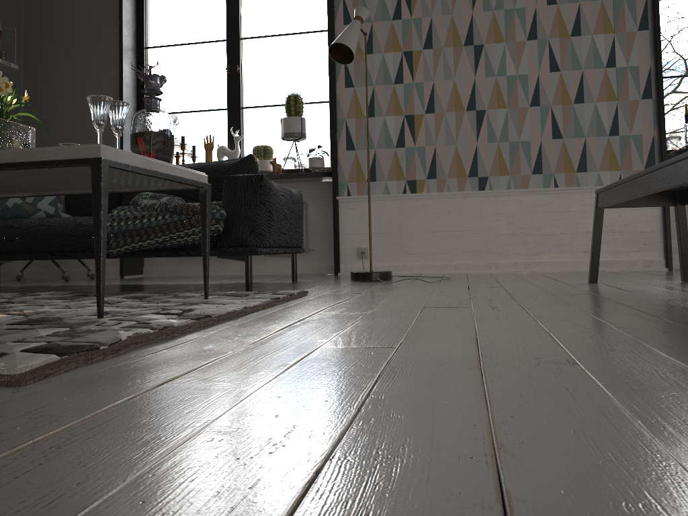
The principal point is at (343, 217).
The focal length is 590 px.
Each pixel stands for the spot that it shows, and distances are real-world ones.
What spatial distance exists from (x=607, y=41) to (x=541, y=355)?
150 inches

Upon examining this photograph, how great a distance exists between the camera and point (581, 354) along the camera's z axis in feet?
3.45

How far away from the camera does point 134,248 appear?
2.91 metres

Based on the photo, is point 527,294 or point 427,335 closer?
point 427,335

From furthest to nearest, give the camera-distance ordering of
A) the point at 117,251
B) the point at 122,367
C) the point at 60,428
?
the point at 117,251 > the point at 122,367 > the point at 60,428

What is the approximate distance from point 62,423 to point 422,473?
0.43 m

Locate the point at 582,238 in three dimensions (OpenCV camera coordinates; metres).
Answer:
(1.68, 0.15, 4.18)

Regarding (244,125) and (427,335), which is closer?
(427,335)

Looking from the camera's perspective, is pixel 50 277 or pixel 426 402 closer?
pixel 426 402

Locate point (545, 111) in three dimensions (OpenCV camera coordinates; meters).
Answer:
(1.45, -0.76, 4.27)

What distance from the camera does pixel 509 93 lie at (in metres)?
4.33

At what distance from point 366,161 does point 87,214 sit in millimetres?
1988

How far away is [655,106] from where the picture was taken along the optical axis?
4.13 meters

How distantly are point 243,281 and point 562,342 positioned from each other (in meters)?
2.81

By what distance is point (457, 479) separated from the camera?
1.67 ft

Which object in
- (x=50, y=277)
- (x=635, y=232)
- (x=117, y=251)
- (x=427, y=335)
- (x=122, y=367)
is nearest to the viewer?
(x=122, y=367)

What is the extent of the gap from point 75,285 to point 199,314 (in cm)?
262

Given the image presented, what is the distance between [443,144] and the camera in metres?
4.41

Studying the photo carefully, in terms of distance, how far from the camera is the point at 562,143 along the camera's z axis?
424cm

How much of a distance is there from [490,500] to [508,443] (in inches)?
5.4

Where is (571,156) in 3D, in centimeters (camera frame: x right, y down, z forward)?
(162, -43, 423)

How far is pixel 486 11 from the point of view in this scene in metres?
4.39

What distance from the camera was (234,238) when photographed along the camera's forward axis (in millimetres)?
2934
